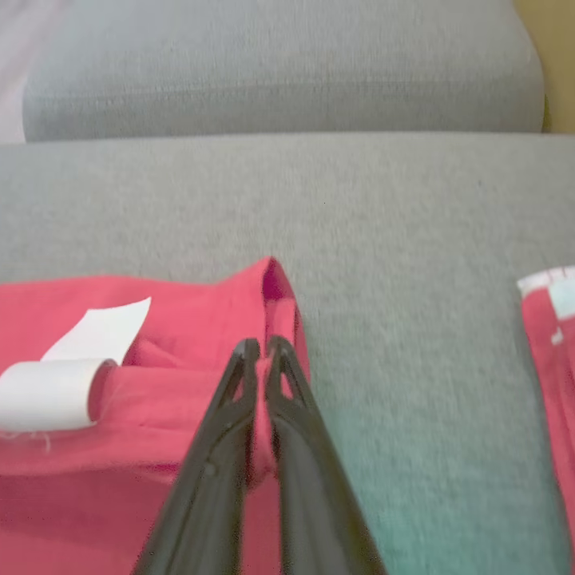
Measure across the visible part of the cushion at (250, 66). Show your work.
True size ≈ 50.7 cm
Opposite edges: (32, 71), (537, 60)
Apparent size = √((537 − 32)² + (71 − 60)²) = 505 px
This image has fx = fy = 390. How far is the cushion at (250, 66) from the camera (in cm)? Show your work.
Distance from the camera = focal length × true size ÷ apparent size = 390 × 50.7 ÷ 505 = 39.2 cm
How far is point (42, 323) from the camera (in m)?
0.148
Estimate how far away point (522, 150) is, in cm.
24.2
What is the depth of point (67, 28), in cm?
42.8
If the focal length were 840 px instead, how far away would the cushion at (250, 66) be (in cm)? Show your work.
Distance from the camera = focal length × true size ÷ apparent size = 840 × 50.7 ÷ 505 = 84.3 cm
